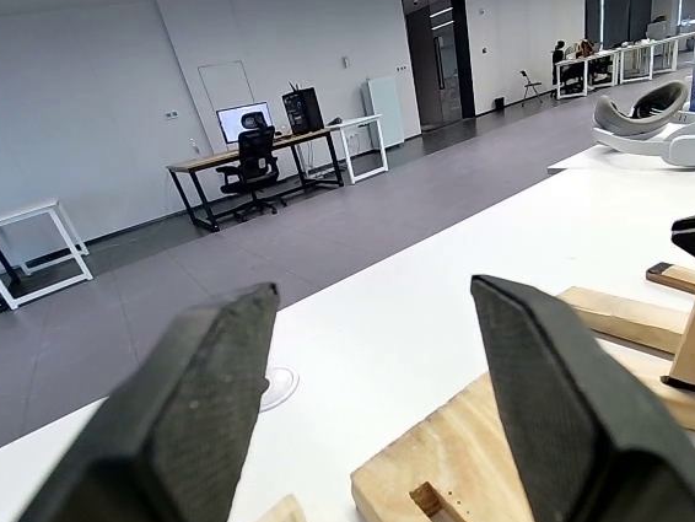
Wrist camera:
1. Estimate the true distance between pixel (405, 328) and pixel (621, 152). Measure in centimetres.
Roughly 71.2 cm in a straight line.
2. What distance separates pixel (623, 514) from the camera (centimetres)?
Its depth is about 5.0 cm.
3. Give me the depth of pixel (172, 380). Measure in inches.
I'd say 2.3 in.
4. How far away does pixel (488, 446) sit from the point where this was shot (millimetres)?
Close to 203 mm.
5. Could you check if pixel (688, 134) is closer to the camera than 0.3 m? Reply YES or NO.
NO
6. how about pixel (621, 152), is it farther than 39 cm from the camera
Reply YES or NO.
YES
